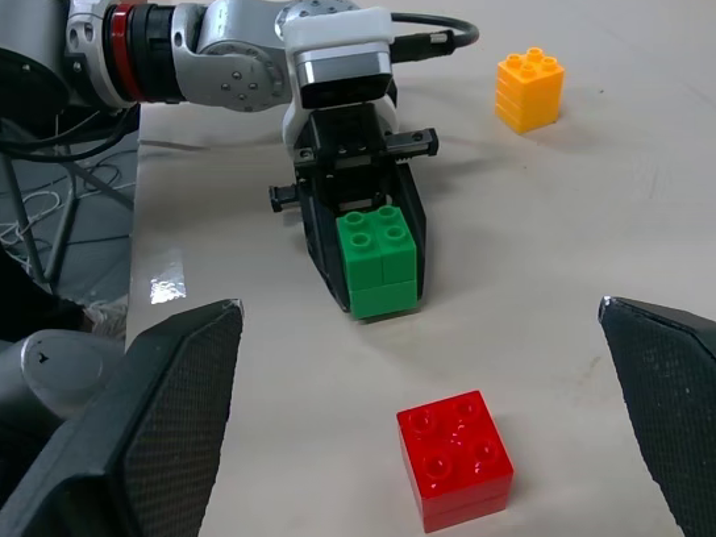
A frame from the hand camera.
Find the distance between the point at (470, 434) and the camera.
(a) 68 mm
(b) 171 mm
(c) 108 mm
(b) 171 mm
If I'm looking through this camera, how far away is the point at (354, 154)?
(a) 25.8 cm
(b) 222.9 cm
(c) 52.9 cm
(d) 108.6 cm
(a) 25.8 cm
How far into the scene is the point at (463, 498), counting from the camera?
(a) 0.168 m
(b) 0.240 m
(a) 0.168 m
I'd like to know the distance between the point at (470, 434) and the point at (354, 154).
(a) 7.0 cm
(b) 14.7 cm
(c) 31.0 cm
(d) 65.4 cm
(b) 14.7 cm
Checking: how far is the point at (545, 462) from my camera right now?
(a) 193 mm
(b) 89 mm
(a) 193 mm
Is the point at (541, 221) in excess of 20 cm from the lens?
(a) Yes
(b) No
(a) Yes
